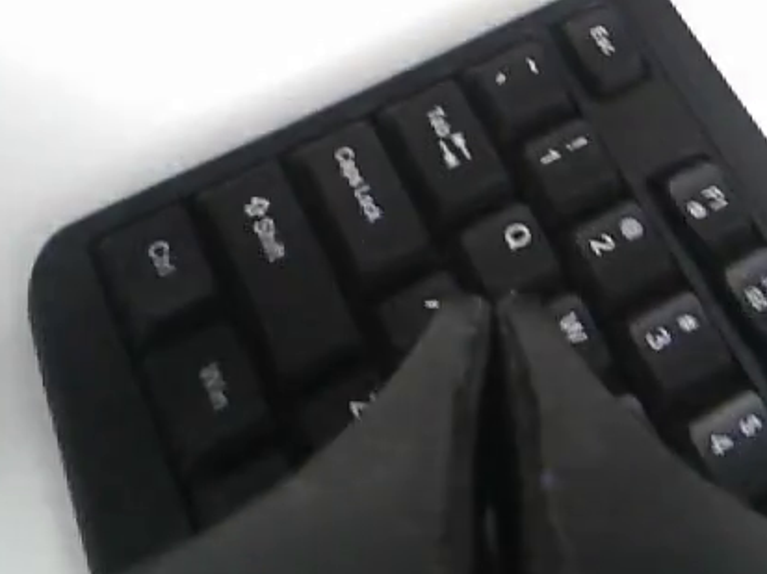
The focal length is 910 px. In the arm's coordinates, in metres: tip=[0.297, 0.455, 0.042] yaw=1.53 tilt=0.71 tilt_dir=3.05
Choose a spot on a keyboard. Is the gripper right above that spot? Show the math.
Keyboard: at (574, 160)
Going straight down, the gripper lands at: (468, 433)
Error right in the image ≈ 0.018 m
Error up in the image ≈ 0.049 m
Image right, in the arm's axes = (cos(yaw), sin(yaw)) = (cos(1.53), sin(1.53)) = (0.041, 0.999)
Image up, in the arm's axes = (-sin(yaw), cos(yaw)) = (-0.999, 0.041)
Move = error right × image right + error up × image up = 0.018 × (0.041, 0.999) + 0.049 × (-0.999, 0.041) = (-0.048, 0.020) m
New position = tip + move = (0.297, 0.455) + (-0.048, 0.020) = (0.249, 0.475) m
Length of the move = √((-0.048)² + 0.020²) = 0.052 m
Lined up (within 0.02 m)? 0.052 ≥ 0.02, so no
